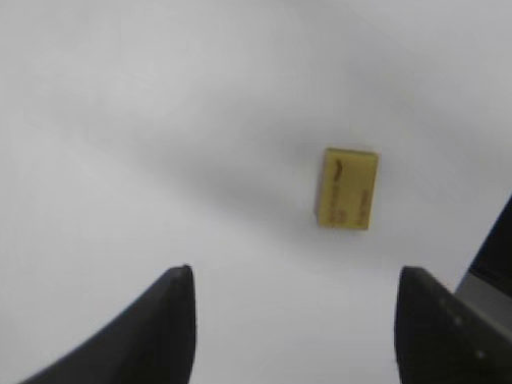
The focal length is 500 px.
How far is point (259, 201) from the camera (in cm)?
21.1
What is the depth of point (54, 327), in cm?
22.0
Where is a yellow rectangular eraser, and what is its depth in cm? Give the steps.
Location: (348, 169)
Endpoints: (341, 228), (352, 151)
Apparent size = √((352 - 341)² + (228 - 151)²) = 78 px
Physical size ≈ 3.2 cm
Depth = focal length × physical size / apparent size = 500 × 3.2 / 78 = 20.5 cm
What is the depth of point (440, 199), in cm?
21.4
